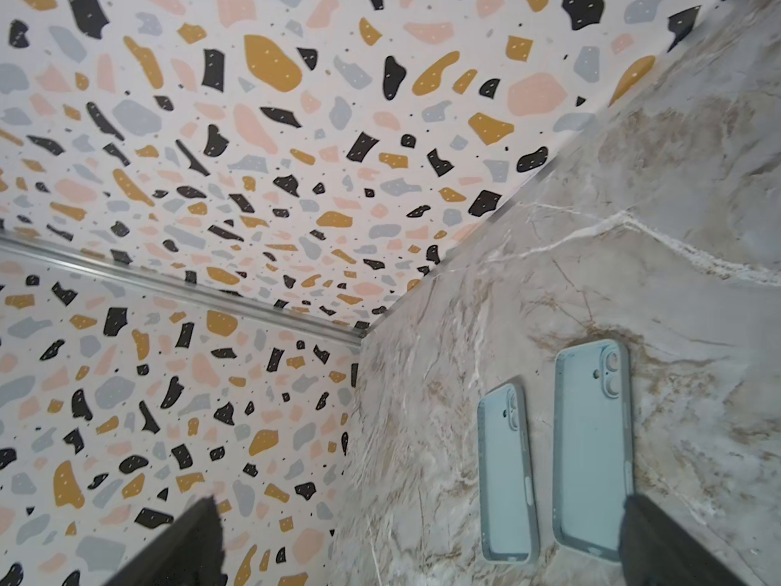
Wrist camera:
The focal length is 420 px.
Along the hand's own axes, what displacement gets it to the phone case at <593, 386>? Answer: Right by 14.2 cm, down by 14.2 cm, forward by 21.6 cm.
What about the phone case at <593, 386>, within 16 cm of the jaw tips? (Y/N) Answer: N.
